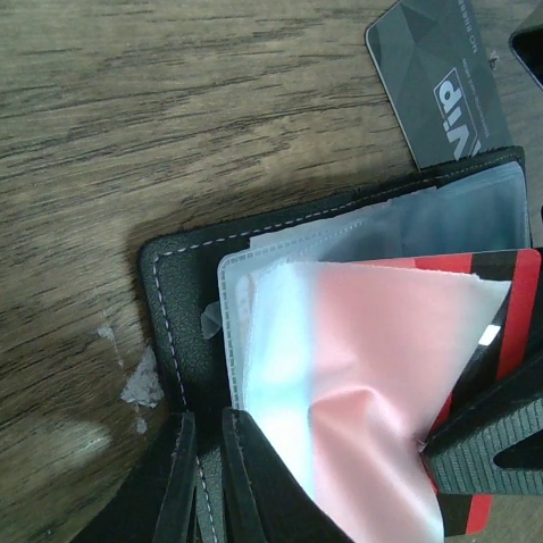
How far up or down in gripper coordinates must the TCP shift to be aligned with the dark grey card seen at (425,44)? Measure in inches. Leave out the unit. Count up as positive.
3.1

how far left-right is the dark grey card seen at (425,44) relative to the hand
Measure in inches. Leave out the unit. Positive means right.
2.6

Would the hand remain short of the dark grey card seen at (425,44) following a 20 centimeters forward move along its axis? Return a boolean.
False

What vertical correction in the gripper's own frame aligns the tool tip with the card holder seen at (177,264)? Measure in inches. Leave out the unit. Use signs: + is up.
1.4

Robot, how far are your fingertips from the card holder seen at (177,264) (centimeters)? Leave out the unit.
3.8

